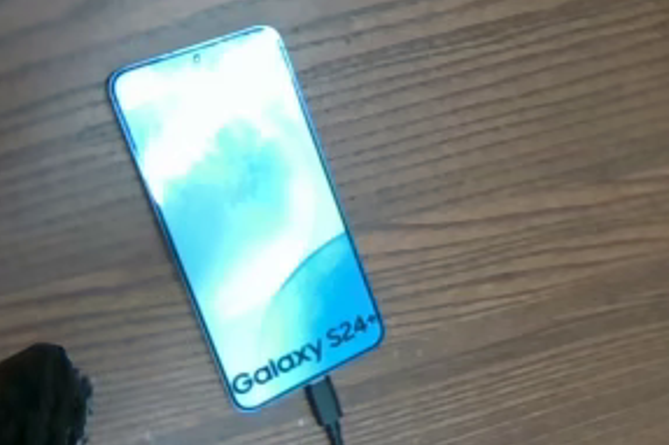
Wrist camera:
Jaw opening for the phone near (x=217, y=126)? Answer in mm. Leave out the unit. 74
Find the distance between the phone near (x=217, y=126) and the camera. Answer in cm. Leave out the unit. 32.6
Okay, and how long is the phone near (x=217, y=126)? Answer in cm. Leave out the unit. 15.7
